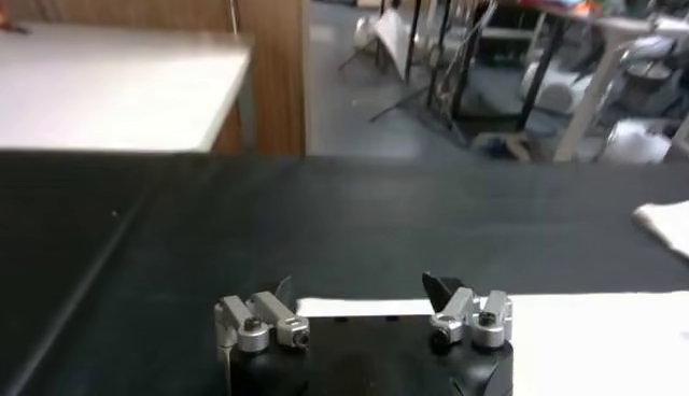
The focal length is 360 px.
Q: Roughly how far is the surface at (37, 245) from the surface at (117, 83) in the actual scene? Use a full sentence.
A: Measured in 3D, the distance from the surface at (37, 245) to the surface at (117, 83) is 39.4 centimetres.
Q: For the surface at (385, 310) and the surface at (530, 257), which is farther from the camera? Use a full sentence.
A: As for the surface at (385, 310) and the surface at (530, 257), the farther away is the surface at (530, 257).
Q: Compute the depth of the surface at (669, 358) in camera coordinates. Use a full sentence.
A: In camera coordinates, the surface at (669, 358) has a depth of 24.9 centimetres.
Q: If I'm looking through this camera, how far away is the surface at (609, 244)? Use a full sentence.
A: From the viewpoint of this photo, the surface at (609, 244) is 33.9 centimetres away.
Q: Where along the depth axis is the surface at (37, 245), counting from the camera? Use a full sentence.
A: Seen from the camera, the surface at (37, 245) lies at a depth of 29.7 centimetres.
